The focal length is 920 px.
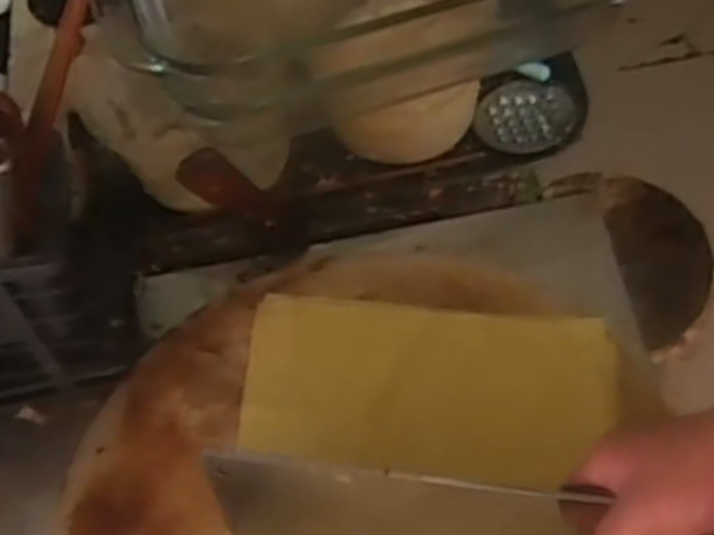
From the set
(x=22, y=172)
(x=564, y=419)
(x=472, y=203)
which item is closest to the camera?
(x=22, y=172)

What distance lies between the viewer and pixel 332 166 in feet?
2.636

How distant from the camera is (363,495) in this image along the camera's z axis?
20.40 inches

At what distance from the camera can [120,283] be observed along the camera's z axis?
0.736 meters

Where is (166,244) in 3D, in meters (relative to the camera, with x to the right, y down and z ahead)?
(-0.150, -0.017, 0.761)

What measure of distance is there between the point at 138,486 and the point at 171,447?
3.4 centimetres

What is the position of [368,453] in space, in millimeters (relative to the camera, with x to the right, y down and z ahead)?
(9, 131, 645)

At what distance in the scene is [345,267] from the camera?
707 millimetres

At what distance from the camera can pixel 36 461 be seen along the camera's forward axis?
2.247ft

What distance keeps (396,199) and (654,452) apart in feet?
1.225

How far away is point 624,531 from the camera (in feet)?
1.451

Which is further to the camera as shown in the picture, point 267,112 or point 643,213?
point 643,213

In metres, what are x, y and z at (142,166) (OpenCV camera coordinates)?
(-0.162, -0.075, 0.731)

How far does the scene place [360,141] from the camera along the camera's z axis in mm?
749

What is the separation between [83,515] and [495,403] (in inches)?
11.46

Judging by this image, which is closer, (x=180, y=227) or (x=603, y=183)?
(x=180, y=227)

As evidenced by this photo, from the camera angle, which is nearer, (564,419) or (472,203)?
(564,419)

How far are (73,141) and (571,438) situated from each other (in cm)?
47.8

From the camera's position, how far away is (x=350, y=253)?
71.8 centimetres

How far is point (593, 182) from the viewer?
1366 mm

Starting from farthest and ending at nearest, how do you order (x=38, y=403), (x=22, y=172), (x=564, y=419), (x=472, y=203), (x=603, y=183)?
(x=603, y=183) → (x=472, y=203) → (x=38, y=403) → (x=564, y=419) → (x=22, y=172)

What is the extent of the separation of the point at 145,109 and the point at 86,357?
21.2cm

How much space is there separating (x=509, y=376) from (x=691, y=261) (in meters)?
0.736
